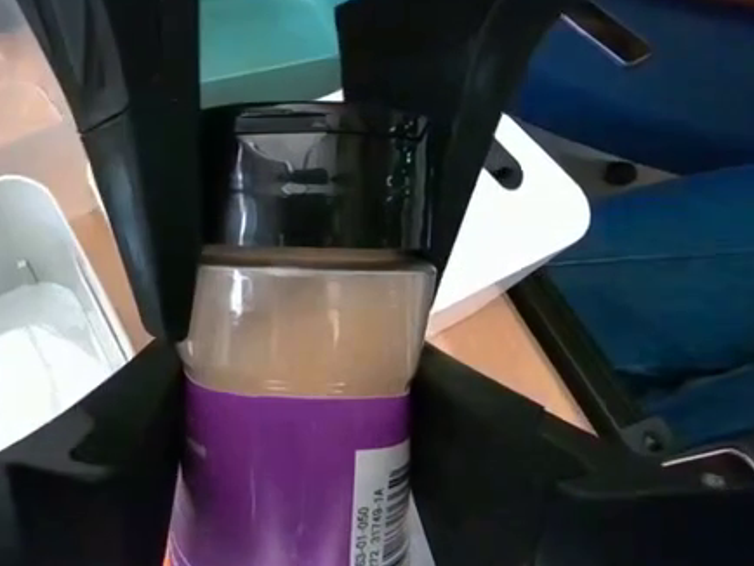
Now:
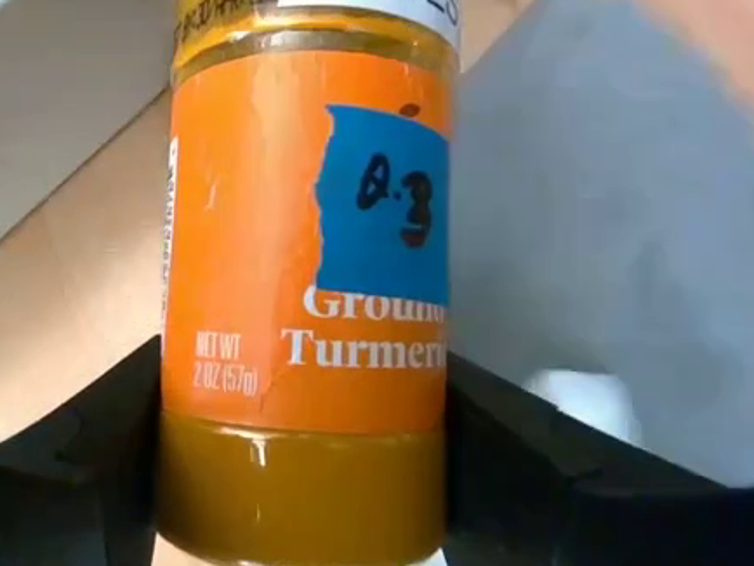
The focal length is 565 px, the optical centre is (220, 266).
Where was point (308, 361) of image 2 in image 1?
out of view
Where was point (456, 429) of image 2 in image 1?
on the gripper
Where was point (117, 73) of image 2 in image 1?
hidden
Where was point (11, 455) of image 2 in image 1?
on the gripper
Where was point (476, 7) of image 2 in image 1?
hidden
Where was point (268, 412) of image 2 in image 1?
out of view
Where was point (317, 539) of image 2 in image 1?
out of view
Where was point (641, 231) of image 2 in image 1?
out of view
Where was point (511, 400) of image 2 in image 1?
on the gripper
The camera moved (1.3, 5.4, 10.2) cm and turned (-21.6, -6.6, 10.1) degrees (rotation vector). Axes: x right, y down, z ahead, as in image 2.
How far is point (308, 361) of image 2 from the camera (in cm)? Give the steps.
Match in image 1: out of view, so can't triangulate
Depth ~ 7.0 cm
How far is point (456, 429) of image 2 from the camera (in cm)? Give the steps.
Match in image 1: it moves with the camera, so can't triangulate
Depth ~ 7.8 cm
